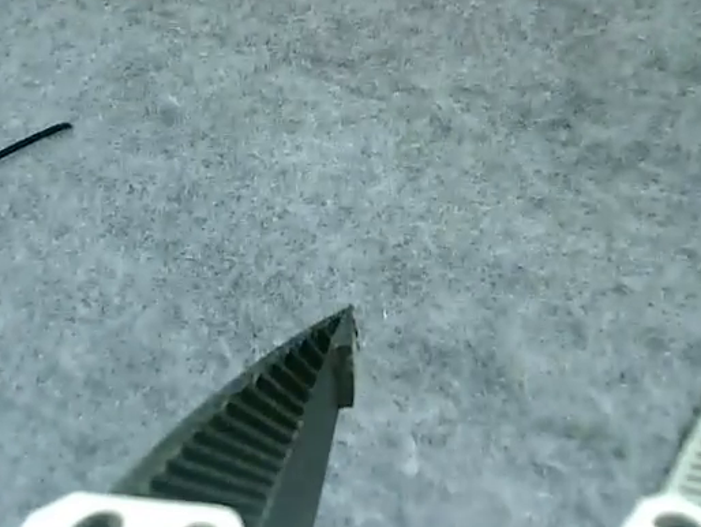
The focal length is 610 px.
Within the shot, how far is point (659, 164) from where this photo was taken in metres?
0.173

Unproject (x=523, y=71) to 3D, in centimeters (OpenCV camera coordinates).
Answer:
(5.4, -6.0, 19.1)

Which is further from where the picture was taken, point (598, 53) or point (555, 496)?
point (598, 53)

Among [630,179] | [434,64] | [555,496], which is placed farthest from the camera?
[434,64]

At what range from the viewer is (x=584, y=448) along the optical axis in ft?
0.487

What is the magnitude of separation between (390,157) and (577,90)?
0.061 m

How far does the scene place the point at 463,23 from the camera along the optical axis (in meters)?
0.201

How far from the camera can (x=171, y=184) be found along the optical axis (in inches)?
7.62

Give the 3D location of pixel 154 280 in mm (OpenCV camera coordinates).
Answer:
(-57, 5, 182)

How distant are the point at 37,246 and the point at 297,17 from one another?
0.113 m

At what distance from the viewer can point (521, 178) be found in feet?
0.580

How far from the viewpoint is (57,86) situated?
8.47 inches

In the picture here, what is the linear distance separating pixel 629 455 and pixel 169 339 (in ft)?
0.401

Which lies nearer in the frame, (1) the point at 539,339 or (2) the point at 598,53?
(1) the point at 539,339

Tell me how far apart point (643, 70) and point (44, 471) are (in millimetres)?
205

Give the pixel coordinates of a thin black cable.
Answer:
(25,142)

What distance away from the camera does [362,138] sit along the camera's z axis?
19.0 cm

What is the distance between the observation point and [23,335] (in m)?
0.181
